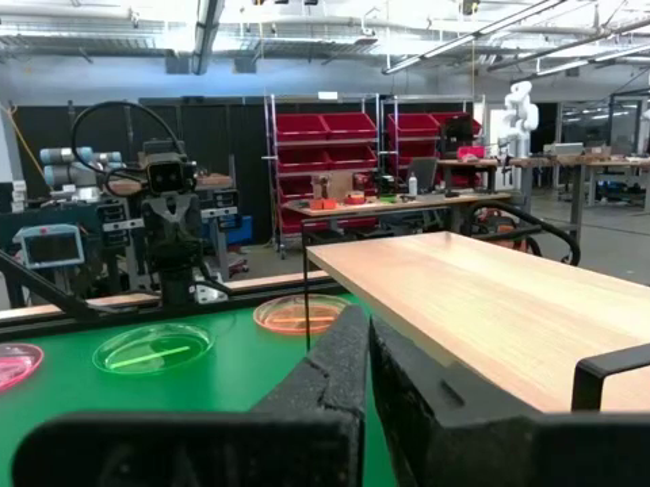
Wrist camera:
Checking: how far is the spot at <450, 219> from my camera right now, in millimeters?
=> The distance from the camera to the spot at <450, 219> is 3539 mm.
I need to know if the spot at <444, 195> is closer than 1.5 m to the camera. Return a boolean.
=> false
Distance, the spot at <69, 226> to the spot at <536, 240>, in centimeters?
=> As the crow flies, the spot at <69, 226> to the spot at <536, 240> is 324.2 cm.
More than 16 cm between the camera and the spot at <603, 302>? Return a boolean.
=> true
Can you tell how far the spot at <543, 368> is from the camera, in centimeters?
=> The spot at <543, 368> is at a depth of 21.1 cm.
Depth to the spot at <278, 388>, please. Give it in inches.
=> The distance between the lens and the spot at <278, 388> is 2.6 in.
